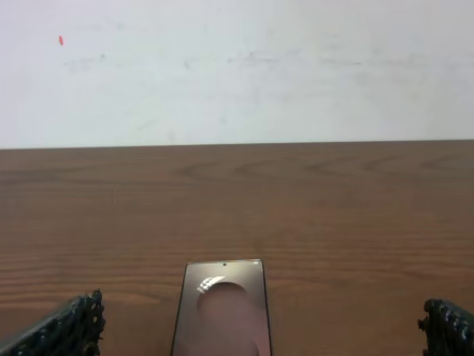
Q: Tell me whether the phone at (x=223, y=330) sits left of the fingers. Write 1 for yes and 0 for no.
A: 1
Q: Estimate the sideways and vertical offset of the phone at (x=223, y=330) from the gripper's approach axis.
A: 0.040 m to the left, 0.157 m down
